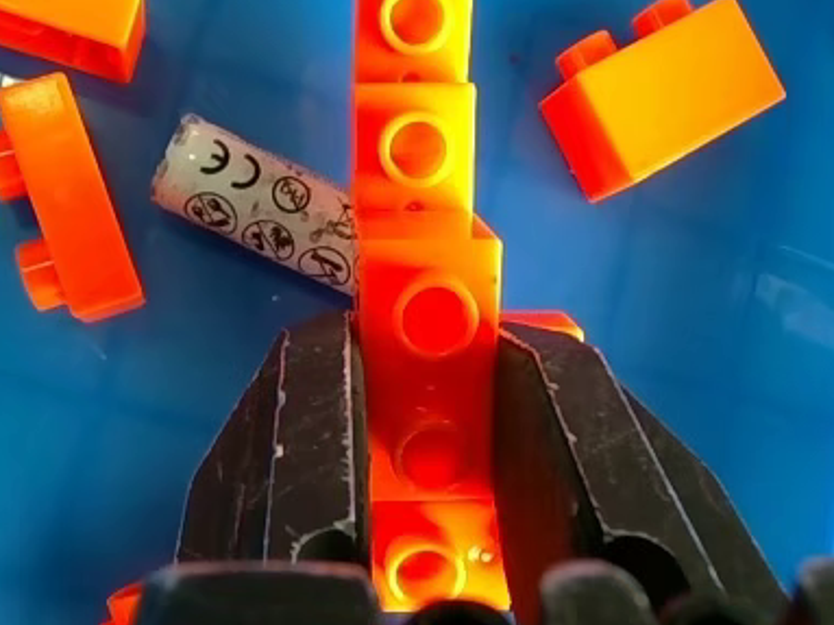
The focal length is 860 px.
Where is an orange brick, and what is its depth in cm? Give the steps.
Position in the image: (636, 107)
Edge pixels: (557, 138), (753, 34)
Size in the image = √((753 - 557)² + (138 - 34)²) = 222 px
True size ≈ 3.5 cm
Distance from the camera = focal length · true size / size in the image = 860 · 3.5 / 222 = 13.6 cm
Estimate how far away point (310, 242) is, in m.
0.116
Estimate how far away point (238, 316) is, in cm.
12.1
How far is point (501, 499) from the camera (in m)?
0.102
